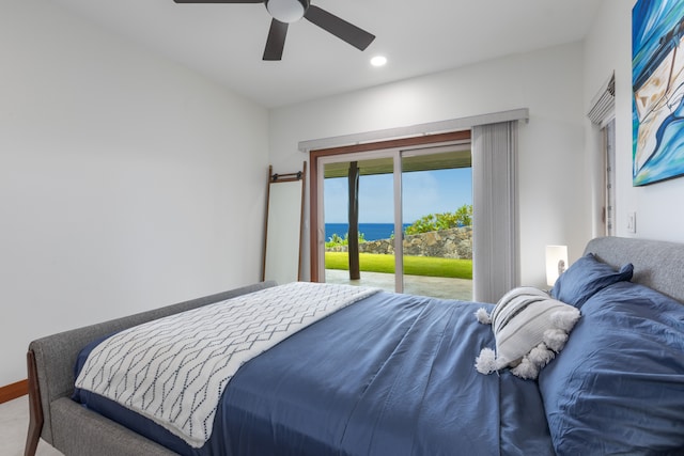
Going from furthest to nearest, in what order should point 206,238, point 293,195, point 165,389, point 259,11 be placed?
point 293,195
point 206,238
point 259,11
point 165,389

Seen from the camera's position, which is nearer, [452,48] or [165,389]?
[165,389]

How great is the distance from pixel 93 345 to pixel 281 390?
1.00 m

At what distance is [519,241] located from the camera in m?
3.04

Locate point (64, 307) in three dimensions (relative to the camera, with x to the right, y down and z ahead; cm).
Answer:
(-207, 59, 239)

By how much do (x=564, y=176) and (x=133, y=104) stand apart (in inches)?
155

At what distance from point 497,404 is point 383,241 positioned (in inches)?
118

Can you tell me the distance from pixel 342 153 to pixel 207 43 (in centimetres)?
181

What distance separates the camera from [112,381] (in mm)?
1244

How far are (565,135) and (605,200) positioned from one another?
692 millimetres

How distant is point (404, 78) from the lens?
3.51 metres

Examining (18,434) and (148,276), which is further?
(148,276)

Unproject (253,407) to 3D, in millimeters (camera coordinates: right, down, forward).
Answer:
(-274, 557, 993)

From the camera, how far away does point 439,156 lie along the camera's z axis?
11.7 feet

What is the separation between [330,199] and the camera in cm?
419

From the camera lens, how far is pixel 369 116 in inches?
146

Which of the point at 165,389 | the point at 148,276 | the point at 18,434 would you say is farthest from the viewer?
the point at 148,276

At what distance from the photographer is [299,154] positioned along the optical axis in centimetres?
420

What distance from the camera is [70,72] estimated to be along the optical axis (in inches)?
95.7

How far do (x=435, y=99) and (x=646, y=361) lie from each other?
317 centimetres

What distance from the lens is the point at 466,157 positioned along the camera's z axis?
11.3 ft

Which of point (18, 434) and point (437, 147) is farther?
point (437, 147)

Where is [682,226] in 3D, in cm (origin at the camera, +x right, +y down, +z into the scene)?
(134, 0, 126)
